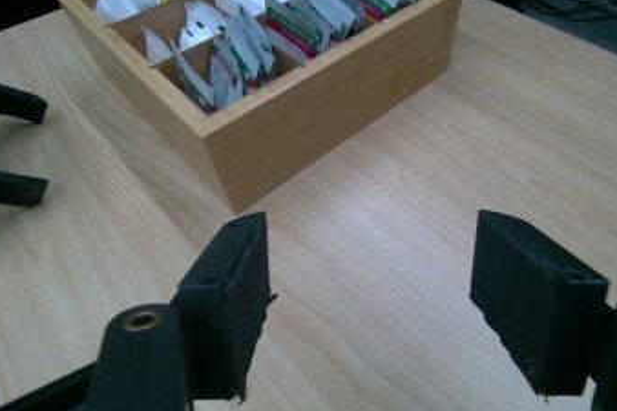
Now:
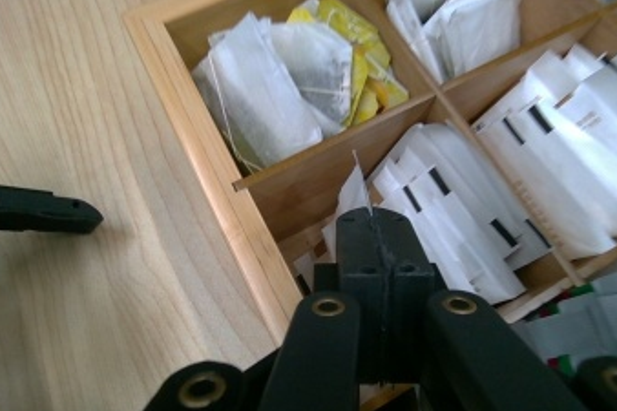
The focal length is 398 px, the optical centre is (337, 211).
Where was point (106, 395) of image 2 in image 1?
[57, 178]
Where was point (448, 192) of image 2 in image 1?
[202, 25]
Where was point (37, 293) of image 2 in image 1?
[15, 150]
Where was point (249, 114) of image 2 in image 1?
[115, 19]
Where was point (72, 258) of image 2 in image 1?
[35, 133]
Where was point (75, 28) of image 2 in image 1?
[33, 48]
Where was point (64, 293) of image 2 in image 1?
[31, 147]
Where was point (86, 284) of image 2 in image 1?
[44, 141]
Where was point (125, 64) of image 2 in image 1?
[62, 57]
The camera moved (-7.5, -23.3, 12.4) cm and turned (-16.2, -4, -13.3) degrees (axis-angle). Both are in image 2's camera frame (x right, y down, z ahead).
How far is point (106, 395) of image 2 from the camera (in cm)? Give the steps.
Match in image 1: (57, 178)
Lens distortion: small
Without the rotation = (57, 178) rotated by (16.2, 4, 13.3) degrees = (103, -1)
Disparity in y = -1 - 395 = -396 px
Pixels from centre = -1 - 211 = -212 px
Depth = (focal length * move down - pixels from centre * move ahead) / disparity = (398 * (-23.3) - (-212) * 12.4) / (-396) = (-9273.4 - (-2628.8)) / (-396) = -6644.6 / (-396) = 16.8 cm
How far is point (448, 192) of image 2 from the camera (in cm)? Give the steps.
Match in image 1: (202, 25)
Lens distortion: small
Without the rotation = (202, 25) rotated by (16.2, 4, 13.3) degrees = (277, -162)
Disparity in y = -162 - 192 = -354 px
Pixels from centre = -162 - 211 = -373 px
Depth = (focal length * move down - pixels from centre * move ahead) / disparity = (398 * (-23.3) - (-373) * 12.4) / (-354) = (-9273.4 - (-4625.2)) / (-354) = -4648.2 / (-354) = 13.1 cm
